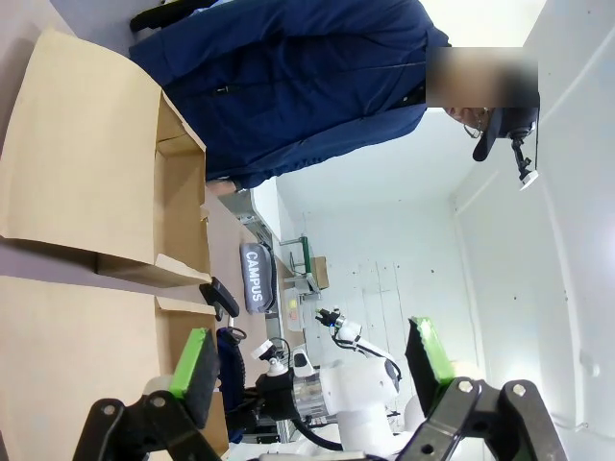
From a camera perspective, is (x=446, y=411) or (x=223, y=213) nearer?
(x=446, y=411)

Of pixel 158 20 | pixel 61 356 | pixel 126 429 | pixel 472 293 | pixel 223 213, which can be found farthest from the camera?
pixel 472 293

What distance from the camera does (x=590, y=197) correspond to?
5.522 ft

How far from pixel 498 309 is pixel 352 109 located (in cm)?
299.1

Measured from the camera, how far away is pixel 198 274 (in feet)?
1.519

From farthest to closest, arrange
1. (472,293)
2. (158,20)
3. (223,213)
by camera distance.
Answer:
(472,293)
(158,20)
(223,213)

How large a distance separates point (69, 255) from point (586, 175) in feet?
8.207

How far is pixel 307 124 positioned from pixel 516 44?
233.2 cm

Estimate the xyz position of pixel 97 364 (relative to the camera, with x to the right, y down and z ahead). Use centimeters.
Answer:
(-18.3, 11.2, 25.1)

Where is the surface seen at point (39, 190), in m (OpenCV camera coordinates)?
(-0.236, -0.040, 0.242)

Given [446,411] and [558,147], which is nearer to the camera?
[446,411]

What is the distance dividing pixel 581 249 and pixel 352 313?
2.420 m

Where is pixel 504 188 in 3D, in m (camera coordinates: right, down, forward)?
(1.749, -0.419, 2.751)

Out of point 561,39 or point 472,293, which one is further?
point 472,293

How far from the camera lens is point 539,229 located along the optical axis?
7.511 ft

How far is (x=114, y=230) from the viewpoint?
30.4 centimetres

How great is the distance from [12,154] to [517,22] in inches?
109.11

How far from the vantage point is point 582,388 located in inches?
67.06

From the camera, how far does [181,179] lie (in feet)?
1.867

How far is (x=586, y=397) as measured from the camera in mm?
1646

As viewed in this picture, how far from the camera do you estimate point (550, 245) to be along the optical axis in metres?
2.165

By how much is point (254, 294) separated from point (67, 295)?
2.643 feet

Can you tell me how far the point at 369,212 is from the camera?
390.3 cm
